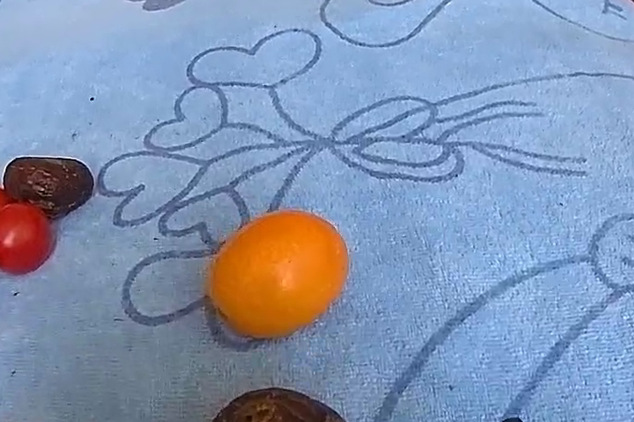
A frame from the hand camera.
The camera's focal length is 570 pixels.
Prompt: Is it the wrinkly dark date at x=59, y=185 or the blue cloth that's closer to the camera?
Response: the blue cloth

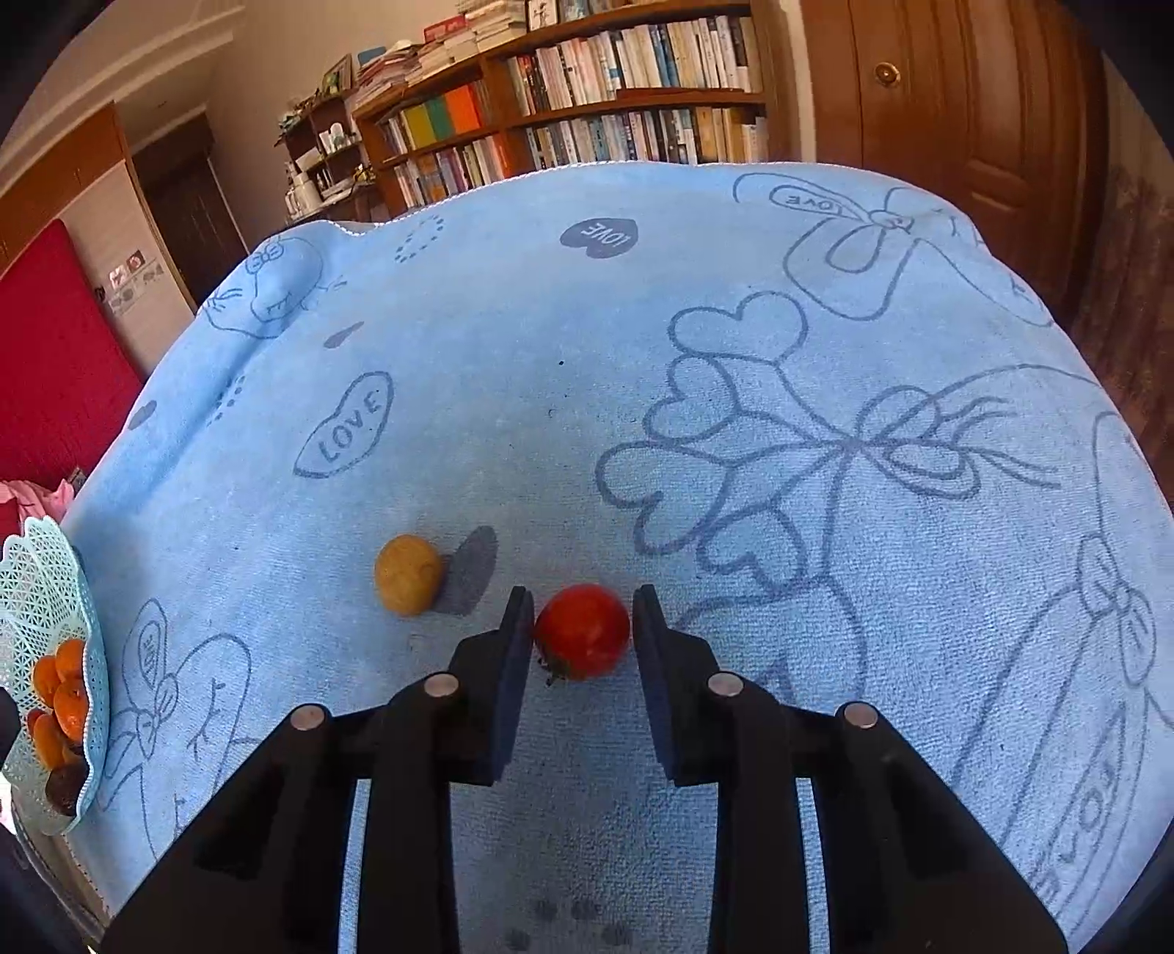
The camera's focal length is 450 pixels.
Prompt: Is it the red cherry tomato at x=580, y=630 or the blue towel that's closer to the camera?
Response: the red cherry tomato

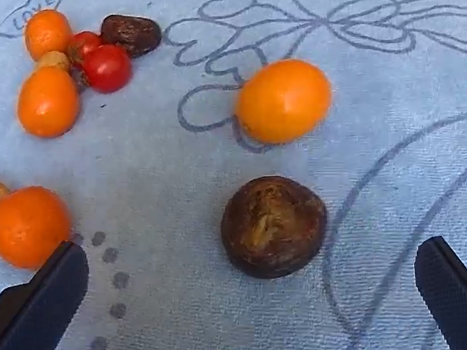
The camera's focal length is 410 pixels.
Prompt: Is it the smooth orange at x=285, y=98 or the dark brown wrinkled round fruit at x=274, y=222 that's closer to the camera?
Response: the dark brown wrinkled round fruit

